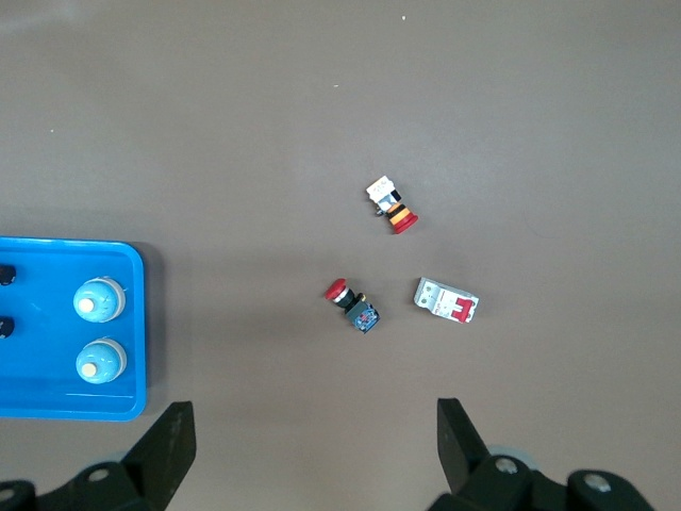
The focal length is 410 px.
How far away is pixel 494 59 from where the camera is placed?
556 mm

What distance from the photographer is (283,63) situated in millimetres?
560

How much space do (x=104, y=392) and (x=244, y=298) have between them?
0.26 meters

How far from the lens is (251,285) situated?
59.9 centimetres

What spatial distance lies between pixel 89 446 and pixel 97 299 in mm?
252

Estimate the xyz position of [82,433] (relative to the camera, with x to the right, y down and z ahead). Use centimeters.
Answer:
(-40.4, 27.4, 63.3)

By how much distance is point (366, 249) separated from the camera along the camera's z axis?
1.938 ft

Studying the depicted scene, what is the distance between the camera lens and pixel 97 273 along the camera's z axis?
59.7cm

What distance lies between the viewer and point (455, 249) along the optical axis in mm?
589

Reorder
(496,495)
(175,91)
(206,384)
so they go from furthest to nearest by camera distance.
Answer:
(206,384)
(175,91)
(496,495)

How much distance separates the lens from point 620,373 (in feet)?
1.99

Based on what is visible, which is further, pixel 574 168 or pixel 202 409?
pixel 202 409

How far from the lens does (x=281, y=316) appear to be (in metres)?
0.60

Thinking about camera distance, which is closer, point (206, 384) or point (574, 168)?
point (574, 168)

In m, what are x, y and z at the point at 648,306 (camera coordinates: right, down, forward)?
(0.445, 0.071, 0.594)

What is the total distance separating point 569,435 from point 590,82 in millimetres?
515

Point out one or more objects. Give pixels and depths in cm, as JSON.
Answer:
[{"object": "tray", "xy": [64, 404], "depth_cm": 61.1}, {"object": "bells", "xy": [99, 300], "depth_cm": 56.6}]

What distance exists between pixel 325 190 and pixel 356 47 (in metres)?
0.20
